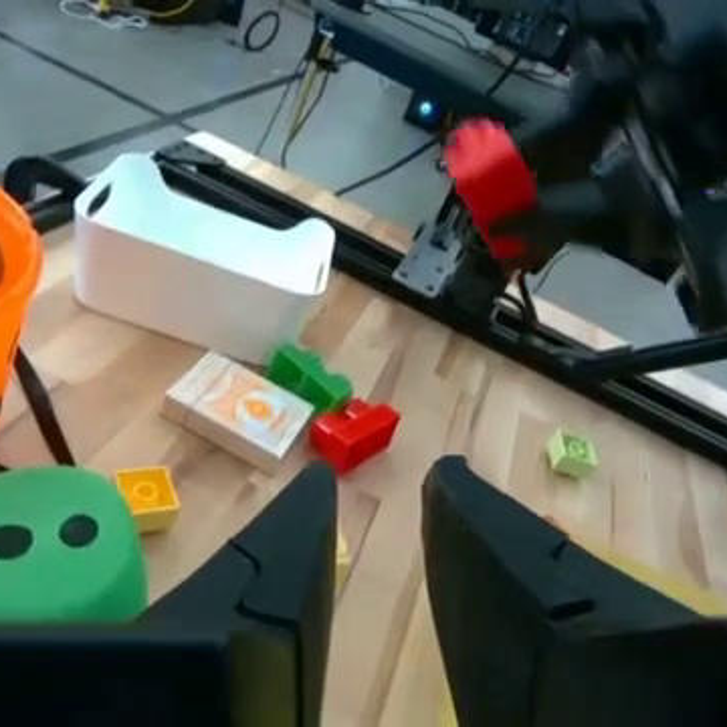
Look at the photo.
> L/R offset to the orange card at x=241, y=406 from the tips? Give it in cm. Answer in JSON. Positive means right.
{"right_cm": -6.5}
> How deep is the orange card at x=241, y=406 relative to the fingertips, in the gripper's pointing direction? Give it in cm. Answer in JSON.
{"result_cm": 33.0}
